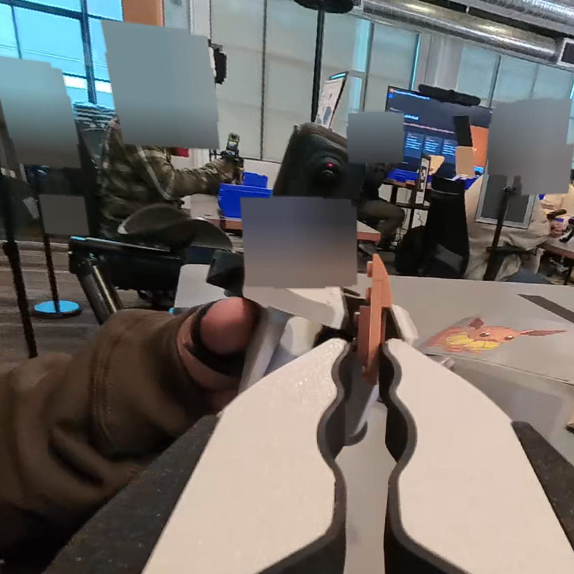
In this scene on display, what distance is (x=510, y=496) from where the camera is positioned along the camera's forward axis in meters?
0.068

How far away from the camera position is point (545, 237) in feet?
7.622

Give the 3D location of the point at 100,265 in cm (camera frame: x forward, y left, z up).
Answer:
(57.2, 20.1, 1.6)

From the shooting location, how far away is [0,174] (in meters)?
1.835

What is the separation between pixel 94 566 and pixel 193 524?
14mm

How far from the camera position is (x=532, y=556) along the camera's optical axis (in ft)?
0.187

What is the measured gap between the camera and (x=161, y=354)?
265 mm

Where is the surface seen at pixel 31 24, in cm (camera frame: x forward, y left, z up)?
(551.3, 235.6, 241.6)

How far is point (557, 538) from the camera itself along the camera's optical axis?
2.32 inches

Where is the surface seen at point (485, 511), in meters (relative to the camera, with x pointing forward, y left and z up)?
(0.066, -0.033, -0.037)

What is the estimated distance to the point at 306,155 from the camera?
26.5 cm

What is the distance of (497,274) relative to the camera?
2428 millimetres

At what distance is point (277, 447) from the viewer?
85 millimetres
